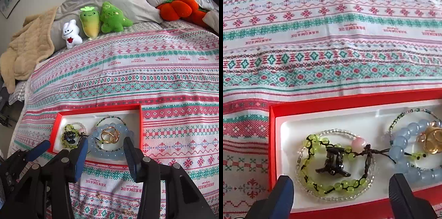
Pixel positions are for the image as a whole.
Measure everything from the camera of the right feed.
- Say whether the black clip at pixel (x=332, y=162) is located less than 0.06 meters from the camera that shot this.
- No.
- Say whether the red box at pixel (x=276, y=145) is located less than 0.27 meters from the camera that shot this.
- Yes.
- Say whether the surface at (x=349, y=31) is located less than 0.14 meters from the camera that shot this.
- No.
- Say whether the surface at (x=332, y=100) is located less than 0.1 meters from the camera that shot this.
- No.
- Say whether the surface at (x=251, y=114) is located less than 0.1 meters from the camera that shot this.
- No.
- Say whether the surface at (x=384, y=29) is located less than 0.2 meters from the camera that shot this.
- No.
